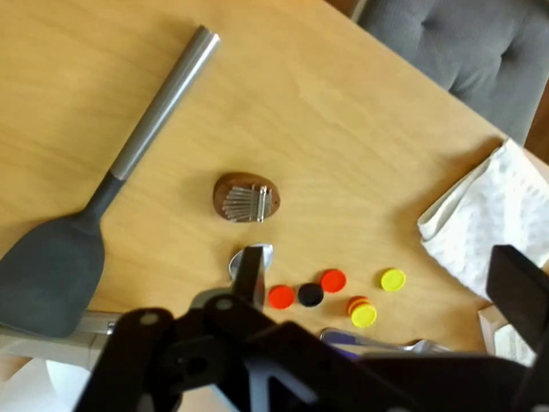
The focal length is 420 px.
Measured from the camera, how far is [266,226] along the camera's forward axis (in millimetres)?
471

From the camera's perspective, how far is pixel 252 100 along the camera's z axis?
0.413m

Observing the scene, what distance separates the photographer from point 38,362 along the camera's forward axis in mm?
465

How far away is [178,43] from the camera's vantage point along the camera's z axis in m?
0.385

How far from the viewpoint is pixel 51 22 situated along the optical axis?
14.49 inches

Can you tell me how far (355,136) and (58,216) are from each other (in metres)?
0.315

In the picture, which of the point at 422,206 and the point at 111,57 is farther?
the point at 422,206

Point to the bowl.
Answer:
(267, 252)

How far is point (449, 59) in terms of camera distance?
661 mm

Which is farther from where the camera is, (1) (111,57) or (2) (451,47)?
(2) (451,47)

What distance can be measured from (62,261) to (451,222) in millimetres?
421

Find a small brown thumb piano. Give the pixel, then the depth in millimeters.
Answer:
(246, 197), 432 millimeters

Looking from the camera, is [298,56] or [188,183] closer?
[298,56]

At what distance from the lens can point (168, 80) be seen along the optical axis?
0.382 metres

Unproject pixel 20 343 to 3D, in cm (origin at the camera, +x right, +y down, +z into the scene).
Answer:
(-25.5, 13.9, 43.8)

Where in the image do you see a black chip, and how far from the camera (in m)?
(310, 294), 0.506 m

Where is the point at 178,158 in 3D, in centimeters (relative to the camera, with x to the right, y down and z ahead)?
(-9.6, -4.8, 42.8)

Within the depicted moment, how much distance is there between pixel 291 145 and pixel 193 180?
0.108 meters

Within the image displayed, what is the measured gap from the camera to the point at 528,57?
0.667 meters

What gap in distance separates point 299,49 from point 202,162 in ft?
0.480
